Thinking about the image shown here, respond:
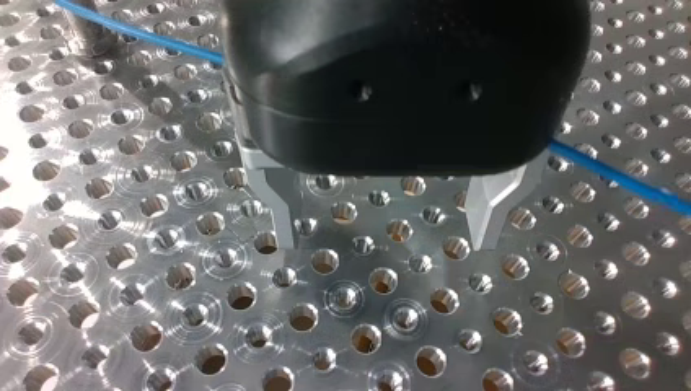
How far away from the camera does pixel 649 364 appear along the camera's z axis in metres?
0.152

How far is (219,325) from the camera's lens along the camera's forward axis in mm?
147

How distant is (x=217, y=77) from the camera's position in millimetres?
199

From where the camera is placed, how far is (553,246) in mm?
172

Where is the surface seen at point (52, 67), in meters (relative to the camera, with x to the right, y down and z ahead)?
(-0.117, -0.056, 0.195)

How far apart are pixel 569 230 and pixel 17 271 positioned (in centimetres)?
18.1

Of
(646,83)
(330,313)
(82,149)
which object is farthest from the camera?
(646,83)

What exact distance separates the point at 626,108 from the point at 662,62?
1.73 inches

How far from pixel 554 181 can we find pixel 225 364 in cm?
13.3

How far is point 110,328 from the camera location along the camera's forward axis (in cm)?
14.4

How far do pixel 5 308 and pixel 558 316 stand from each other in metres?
0.167

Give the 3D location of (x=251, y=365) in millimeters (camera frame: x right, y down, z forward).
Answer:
(-28, 44, 142)

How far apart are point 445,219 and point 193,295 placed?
8.8 centimetres

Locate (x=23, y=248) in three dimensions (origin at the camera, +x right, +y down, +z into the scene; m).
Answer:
(-0.102, 0.012, 0.155)

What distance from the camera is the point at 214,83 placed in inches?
7.78

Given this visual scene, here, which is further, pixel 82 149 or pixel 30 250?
pixel 82 149

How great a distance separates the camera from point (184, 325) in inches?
5.77

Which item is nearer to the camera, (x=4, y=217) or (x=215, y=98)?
(x=4, y=217)

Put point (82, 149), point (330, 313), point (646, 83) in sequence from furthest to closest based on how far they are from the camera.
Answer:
point (646, 83) → point (82, 149) → point (330, 313)

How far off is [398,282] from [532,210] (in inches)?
2.29

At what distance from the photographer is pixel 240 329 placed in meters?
0.147

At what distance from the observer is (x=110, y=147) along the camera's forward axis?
17.8 cm
